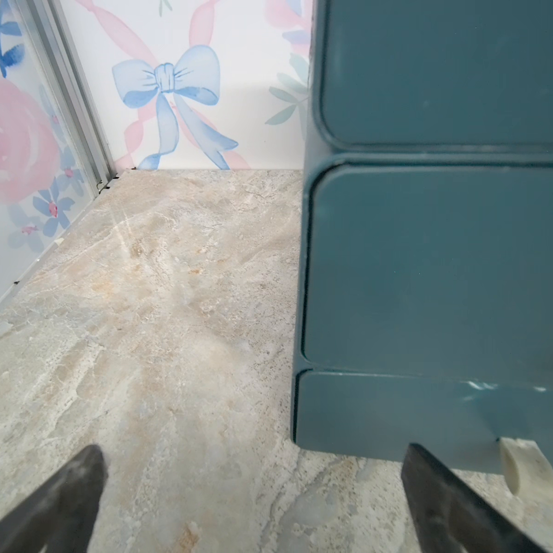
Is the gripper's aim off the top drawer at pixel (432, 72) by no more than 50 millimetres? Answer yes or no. no
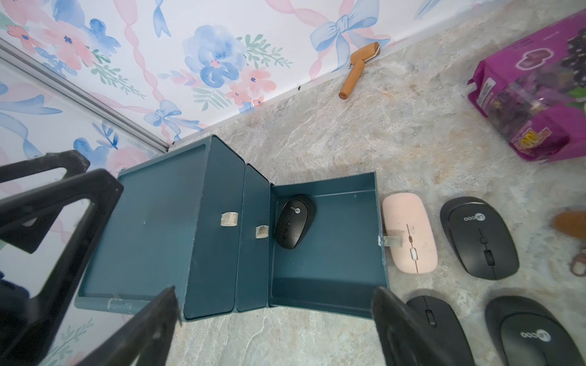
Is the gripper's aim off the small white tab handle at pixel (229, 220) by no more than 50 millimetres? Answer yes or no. no
